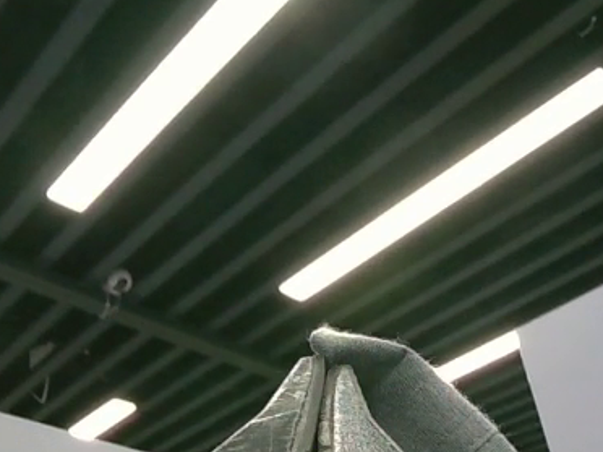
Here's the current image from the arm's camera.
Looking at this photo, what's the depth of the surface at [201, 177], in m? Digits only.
2.9
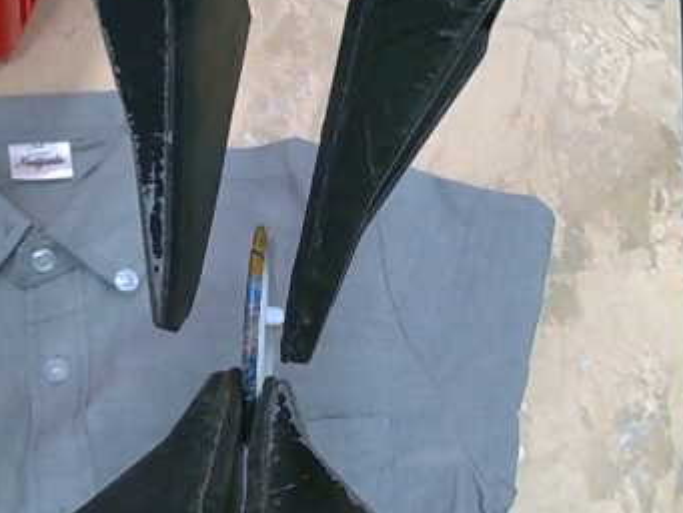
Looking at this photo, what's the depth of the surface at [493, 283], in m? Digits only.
0.4
